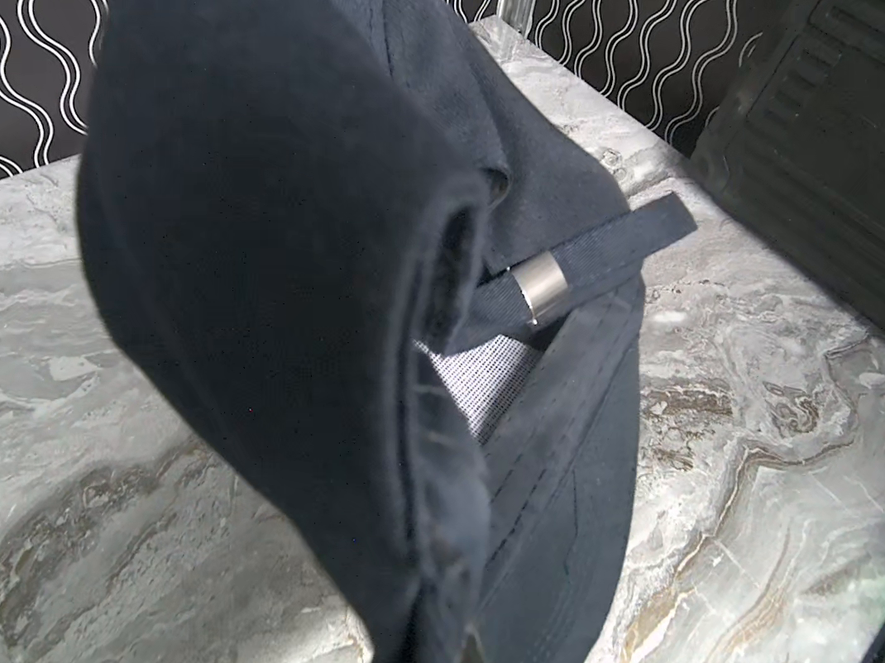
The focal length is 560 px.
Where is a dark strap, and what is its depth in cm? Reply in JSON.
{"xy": [602, 255], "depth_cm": 18.7}
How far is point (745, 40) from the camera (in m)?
0.59
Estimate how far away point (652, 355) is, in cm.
47.9
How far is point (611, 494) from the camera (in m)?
0.19
